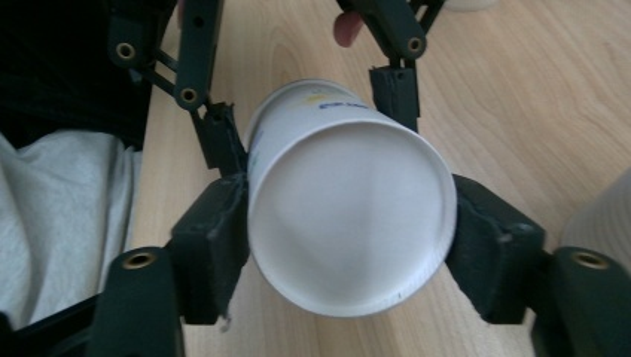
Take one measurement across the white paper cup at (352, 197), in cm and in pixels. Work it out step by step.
Real span ≈ 4.9 cm
Opposite edges: (251, 201), (454, 194)
Span in the image = √((454 − 251)² + (201 − 194)²) = 203 px
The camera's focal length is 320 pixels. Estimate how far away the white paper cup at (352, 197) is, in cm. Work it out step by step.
Depth = focal length × real span ÷ span in the image = 320 × 4.9 ÷ 203 = 7.7 cm
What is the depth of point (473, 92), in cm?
22.5
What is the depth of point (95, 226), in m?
0.210
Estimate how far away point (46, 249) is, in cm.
19.1
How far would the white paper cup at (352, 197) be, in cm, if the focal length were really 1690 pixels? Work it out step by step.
Depth = focal length × real span ÷ span in the image = 1690 × 4.9 ÷ 203 = 40.8 cm
